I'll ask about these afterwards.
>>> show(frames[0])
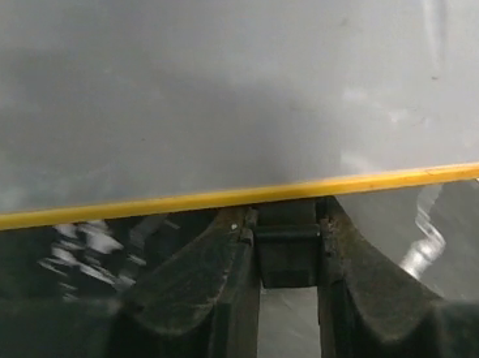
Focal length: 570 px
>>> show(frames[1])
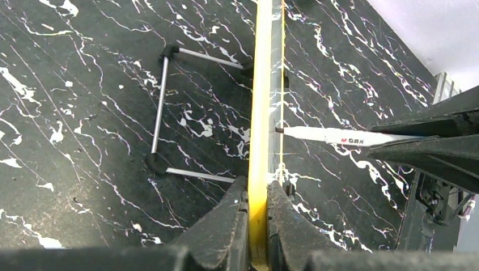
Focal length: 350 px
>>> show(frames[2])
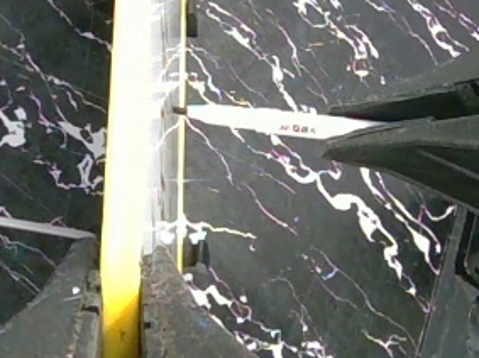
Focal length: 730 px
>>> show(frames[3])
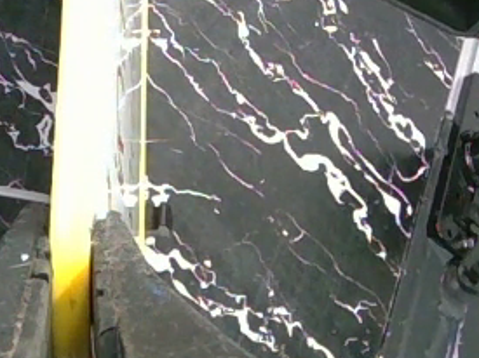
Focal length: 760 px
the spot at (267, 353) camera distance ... 465 mm
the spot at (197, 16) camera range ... 510 mm
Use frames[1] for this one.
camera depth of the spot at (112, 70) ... 377 mm
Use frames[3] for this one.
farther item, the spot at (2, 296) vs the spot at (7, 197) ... the spot at (7, 197)
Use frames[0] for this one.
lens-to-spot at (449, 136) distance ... 152 mm
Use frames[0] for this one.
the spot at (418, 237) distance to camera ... 156 mm
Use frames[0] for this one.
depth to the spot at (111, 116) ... 152 mm
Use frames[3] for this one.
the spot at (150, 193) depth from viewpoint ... 437 mm
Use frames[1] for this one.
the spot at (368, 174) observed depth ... 521 mm
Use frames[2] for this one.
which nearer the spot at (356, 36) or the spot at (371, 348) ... the spot at (371, 348)
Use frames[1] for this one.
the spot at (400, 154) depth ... 217 mm
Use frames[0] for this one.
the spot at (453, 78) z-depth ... 148 mm
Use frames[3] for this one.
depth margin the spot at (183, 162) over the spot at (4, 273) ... 360 mm
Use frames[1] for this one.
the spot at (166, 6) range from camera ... 447 mm
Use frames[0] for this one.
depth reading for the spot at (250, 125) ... 153 mm
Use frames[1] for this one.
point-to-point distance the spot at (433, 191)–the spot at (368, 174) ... 137 mm
